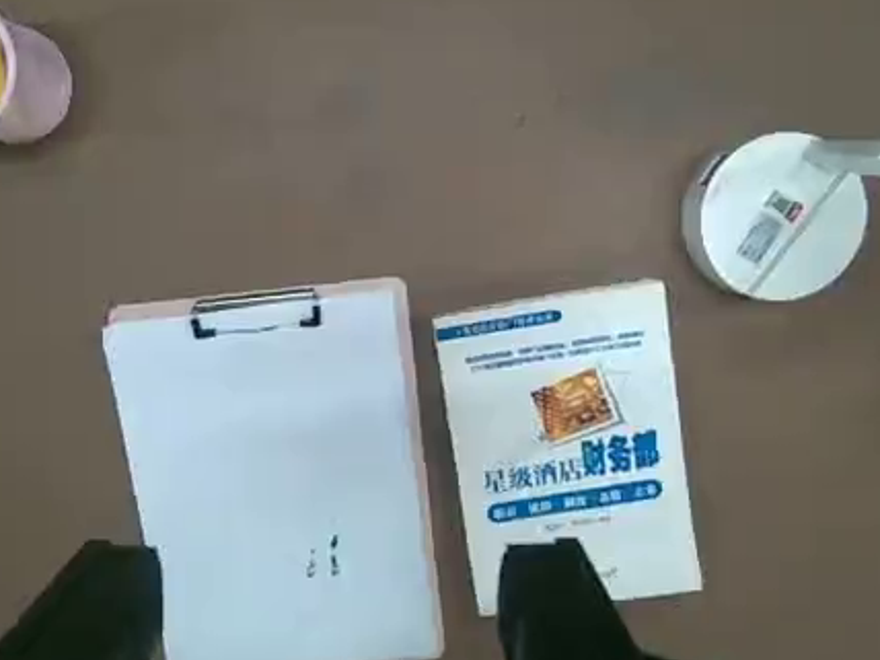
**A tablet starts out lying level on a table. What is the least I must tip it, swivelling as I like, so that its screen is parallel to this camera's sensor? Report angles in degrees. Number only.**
11

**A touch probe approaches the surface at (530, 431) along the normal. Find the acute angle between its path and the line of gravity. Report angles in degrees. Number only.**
2

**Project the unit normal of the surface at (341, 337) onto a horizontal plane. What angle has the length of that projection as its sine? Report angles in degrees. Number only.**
1

